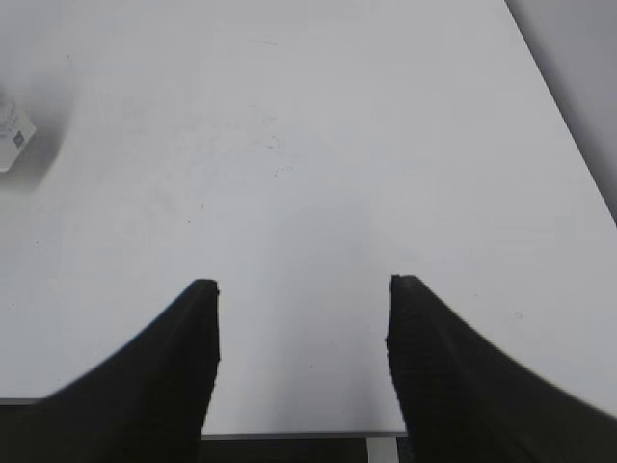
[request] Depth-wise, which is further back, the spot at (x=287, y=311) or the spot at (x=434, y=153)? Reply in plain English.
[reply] I'd go with the spot at (x=434, y=153).
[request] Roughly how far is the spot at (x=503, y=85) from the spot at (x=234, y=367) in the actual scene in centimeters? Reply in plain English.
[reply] That's roughly 43.2 centimeters.
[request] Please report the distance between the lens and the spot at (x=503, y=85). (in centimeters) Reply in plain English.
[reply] Its depth is about 55.0 centimeters.
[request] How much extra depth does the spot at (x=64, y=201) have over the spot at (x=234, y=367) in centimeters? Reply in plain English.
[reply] Depth difference is 8.4 centimeters.
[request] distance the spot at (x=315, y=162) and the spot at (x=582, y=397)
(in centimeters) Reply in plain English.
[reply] 29.3 centimeters
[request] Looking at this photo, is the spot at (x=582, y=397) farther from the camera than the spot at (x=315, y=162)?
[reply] no
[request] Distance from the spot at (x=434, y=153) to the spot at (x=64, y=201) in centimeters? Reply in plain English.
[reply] approx 35.6 centimeters
